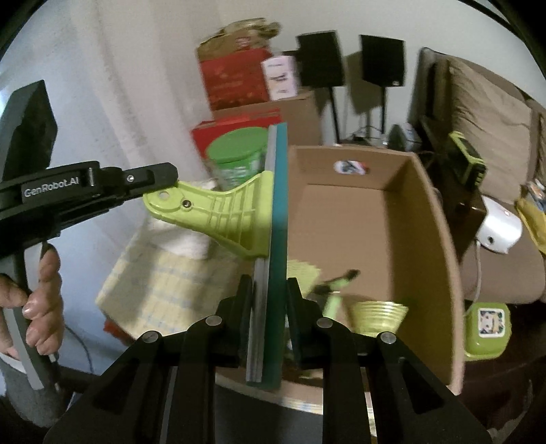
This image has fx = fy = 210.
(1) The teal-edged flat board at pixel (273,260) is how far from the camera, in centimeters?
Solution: I'd say 12.9 centimeters.
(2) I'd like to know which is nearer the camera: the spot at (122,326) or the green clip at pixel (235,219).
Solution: The green clip at pixel (235,219) sits closer.
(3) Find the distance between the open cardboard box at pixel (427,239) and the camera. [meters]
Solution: About 0.219 meters.
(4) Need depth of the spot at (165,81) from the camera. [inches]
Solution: The camera is 17.4 inches from the spot at (165,81).
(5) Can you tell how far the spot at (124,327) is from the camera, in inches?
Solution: The depth is 11.0 inches.
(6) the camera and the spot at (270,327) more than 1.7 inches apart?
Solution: Yes
